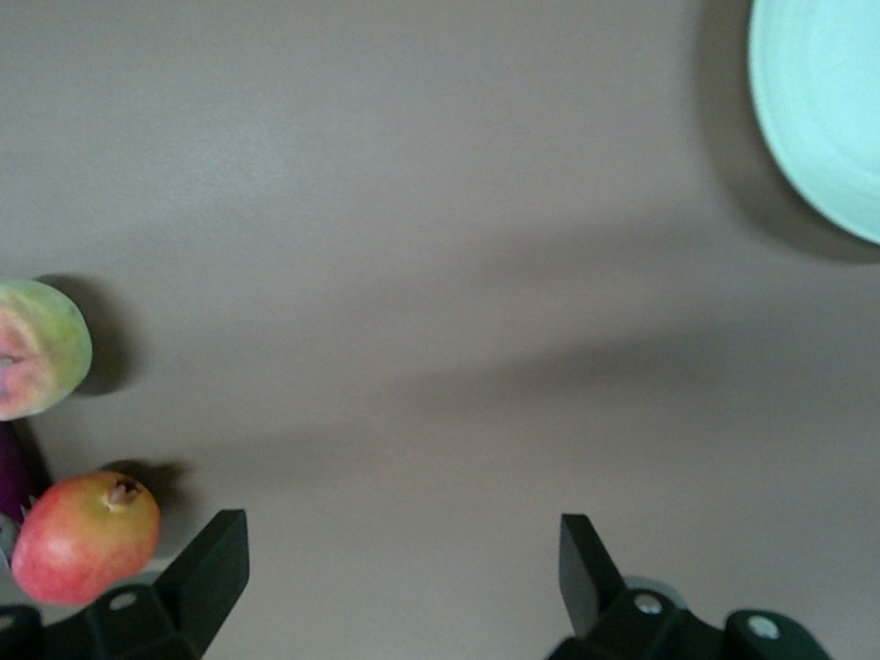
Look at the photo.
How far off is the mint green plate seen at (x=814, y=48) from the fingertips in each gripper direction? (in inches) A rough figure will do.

Right: 8 inches, up: 8 inches, forward: 5 inches.

